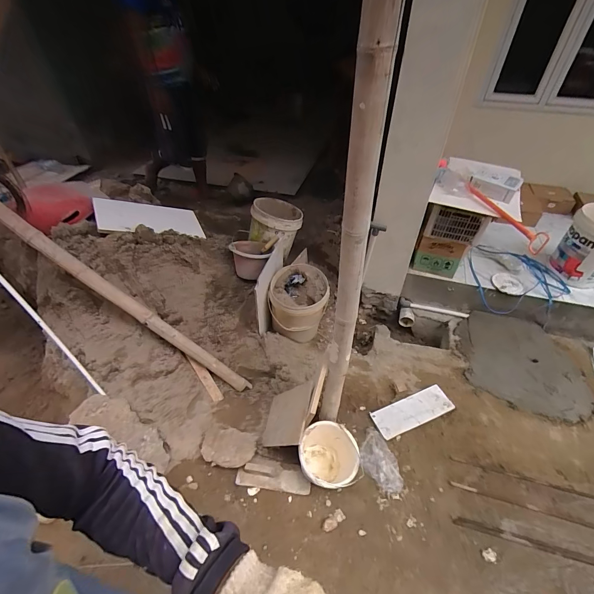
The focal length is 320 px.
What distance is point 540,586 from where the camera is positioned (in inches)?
44.73

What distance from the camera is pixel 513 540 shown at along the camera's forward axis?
124.6cm

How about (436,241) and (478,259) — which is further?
(478,259)

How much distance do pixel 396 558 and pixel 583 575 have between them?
0.670 meters

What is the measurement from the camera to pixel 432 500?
1.362 metres

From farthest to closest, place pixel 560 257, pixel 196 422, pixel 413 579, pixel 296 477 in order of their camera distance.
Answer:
pixel 560 257 → pixel 196 422 → pixel 296 477 → pixel 413 579

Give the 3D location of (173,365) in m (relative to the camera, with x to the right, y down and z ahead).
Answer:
(-0.617, 0.344, 1.617)

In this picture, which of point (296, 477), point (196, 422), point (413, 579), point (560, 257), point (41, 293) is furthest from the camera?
point (560, 257)

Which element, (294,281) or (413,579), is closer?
(413,579)

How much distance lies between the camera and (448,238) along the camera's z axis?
1.867 m

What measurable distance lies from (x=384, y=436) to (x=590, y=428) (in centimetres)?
104.4

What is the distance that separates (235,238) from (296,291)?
57.4 cm

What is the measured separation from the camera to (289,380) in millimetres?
1690

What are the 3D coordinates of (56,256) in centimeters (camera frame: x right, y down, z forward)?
(-100.2, -17.0, 135.8)

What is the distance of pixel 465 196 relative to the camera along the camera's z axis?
1.727 m

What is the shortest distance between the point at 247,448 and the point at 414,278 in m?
1.470

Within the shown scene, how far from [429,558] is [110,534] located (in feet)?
4.449

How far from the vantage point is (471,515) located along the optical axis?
1316 millimetres

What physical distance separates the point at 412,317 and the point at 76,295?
1.960 metres

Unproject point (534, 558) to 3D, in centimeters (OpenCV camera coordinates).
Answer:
(89.3, 98.7, 119.9)

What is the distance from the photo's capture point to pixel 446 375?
1821mm

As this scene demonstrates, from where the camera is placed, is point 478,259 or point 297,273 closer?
point 297,273

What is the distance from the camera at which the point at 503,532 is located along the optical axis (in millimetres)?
1267
